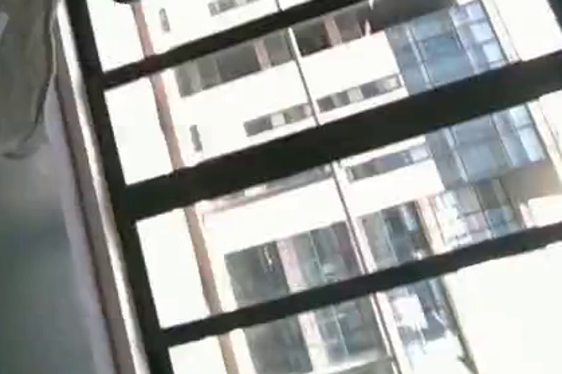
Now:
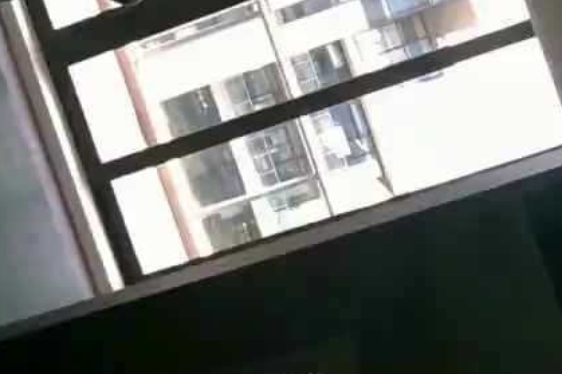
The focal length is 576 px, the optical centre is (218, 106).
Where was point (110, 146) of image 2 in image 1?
[171, 312]
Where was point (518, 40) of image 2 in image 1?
out of view
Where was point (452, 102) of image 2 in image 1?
[546, 282]
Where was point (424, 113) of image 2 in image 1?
[514, 293]
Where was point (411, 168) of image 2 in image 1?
[502, 356]
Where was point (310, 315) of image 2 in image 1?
out of view
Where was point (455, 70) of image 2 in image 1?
[547, 246]
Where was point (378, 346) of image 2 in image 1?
out of view
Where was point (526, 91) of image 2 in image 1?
out of view
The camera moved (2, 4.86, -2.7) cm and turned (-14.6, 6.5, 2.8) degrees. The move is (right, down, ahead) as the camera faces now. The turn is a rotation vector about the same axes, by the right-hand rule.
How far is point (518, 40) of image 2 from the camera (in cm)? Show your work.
Match in image 1: out of view, so can't triangulate
Depth by eye ≈ 223.9 cm
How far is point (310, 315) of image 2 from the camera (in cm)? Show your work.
Match in image 1: out of view, so can't triangulate
Depth by eye ≈ 28.7 cm
